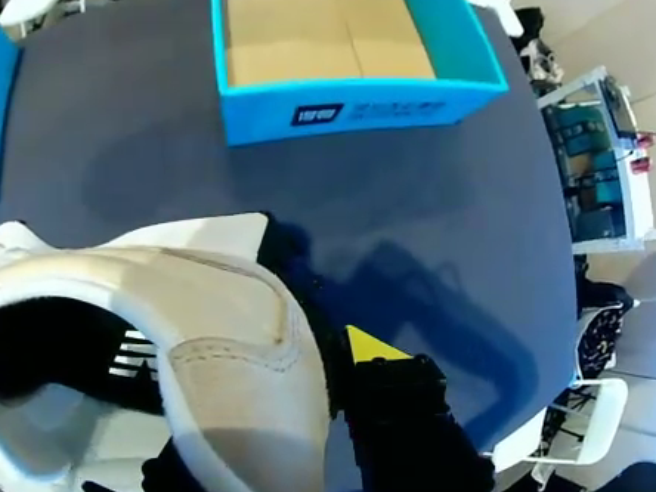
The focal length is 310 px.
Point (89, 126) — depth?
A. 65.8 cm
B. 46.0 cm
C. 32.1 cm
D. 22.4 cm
C
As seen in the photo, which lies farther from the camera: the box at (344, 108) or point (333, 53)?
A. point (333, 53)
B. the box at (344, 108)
A
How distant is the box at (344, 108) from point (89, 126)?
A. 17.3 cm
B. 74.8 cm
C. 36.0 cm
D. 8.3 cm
C
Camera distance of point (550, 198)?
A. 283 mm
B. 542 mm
B
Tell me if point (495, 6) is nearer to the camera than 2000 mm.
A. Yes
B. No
A
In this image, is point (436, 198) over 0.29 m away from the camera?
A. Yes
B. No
A
